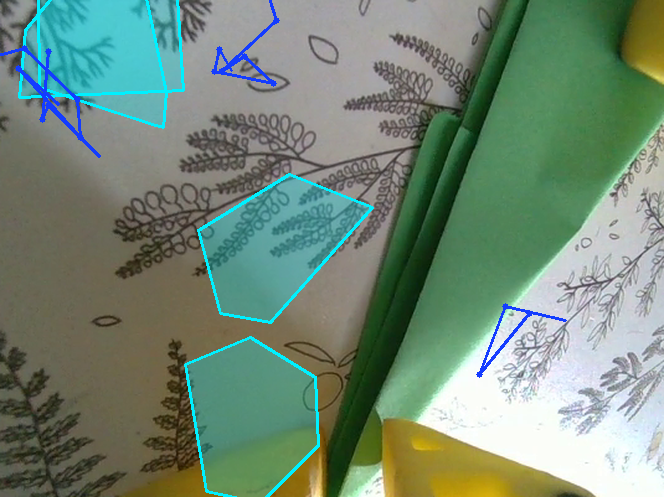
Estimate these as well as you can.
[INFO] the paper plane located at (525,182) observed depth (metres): 0.095
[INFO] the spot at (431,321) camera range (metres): 0.095
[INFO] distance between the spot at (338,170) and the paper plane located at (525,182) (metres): 0.040
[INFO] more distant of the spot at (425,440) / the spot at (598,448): spot at (598,448)
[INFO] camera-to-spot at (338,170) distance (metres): 0.079
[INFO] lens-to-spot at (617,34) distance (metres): 0.093
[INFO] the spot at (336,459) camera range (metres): 0.094
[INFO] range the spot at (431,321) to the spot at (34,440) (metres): 0.068
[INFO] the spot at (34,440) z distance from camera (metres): 0.064
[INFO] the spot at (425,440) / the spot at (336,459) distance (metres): 0.023
